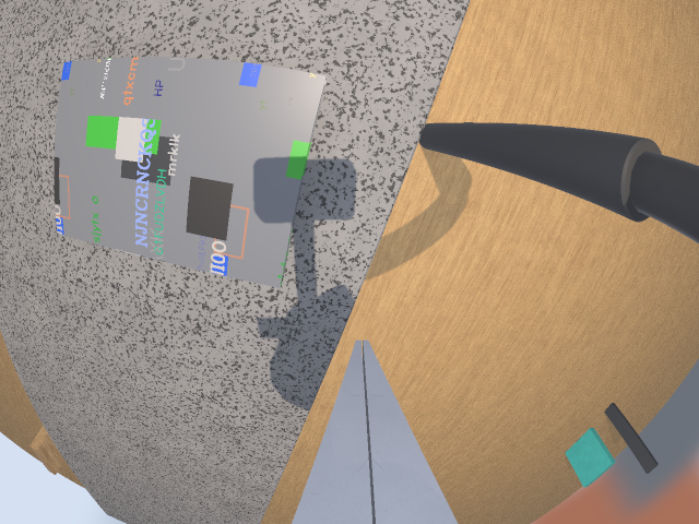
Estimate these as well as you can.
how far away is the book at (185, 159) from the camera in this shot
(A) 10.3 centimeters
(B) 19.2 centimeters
(B)
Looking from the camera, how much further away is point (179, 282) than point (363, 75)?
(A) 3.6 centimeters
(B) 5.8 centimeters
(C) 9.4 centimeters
(B)
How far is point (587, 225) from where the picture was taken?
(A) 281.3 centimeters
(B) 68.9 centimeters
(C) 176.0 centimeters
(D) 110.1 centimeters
(D)
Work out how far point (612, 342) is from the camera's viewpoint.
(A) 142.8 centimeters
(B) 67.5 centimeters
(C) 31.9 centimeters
(A)
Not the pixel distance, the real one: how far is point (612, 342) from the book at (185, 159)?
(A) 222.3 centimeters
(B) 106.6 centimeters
(A)
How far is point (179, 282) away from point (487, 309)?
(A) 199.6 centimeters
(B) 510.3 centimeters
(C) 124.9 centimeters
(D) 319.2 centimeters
(C)
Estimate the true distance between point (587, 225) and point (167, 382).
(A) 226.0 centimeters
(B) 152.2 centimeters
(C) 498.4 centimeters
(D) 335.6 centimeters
(B)
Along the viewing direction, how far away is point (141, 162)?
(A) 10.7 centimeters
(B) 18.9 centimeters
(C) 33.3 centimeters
(B)
